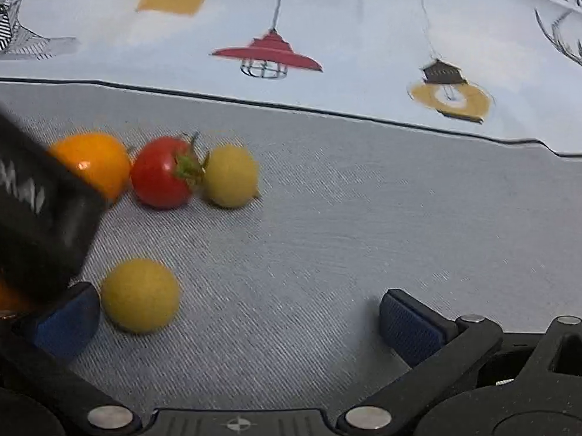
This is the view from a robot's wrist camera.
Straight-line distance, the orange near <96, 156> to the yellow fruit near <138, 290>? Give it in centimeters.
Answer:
6.9
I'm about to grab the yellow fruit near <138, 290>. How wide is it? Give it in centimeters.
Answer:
2.6
